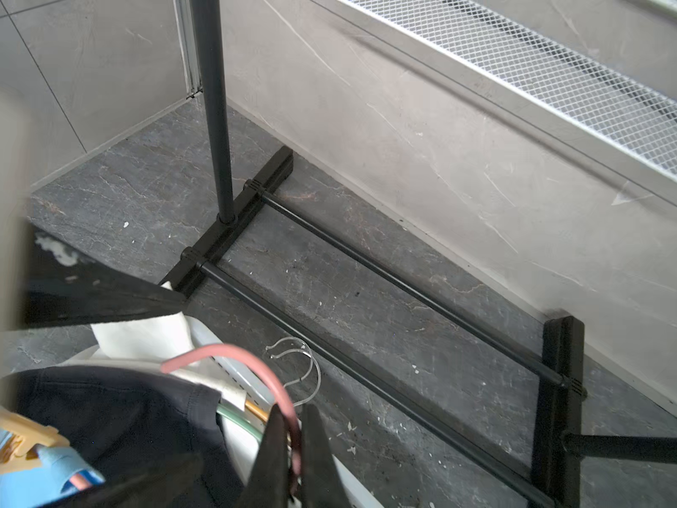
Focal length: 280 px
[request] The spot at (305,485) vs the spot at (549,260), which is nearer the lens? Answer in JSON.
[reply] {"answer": "spot at (305,485)"}
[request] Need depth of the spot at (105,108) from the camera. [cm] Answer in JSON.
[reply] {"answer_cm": 48.5}
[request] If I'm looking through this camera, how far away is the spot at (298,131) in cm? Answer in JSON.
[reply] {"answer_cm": 58.7}
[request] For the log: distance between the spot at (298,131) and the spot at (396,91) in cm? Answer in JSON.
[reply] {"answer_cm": 22.0}
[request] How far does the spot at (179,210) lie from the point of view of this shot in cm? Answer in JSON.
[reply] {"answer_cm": 44.5}
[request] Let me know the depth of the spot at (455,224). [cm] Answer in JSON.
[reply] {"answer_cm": 55.1}
